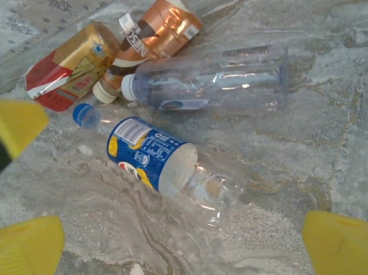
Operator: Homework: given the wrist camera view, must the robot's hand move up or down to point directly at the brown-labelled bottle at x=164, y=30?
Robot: up
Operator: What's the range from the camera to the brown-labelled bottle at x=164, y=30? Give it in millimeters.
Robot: 264
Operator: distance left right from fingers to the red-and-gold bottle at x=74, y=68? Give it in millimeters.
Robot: left: 140
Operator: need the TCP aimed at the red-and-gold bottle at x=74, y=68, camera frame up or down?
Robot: up
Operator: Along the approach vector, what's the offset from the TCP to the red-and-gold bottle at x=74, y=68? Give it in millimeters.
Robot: 257
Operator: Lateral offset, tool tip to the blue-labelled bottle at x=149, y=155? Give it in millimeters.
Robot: left: 29
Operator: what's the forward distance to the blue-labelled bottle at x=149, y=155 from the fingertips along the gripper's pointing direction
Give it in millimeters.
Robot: 123
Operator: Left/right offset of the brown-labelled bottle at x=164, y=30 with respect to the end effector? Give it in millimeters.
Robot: left: 18
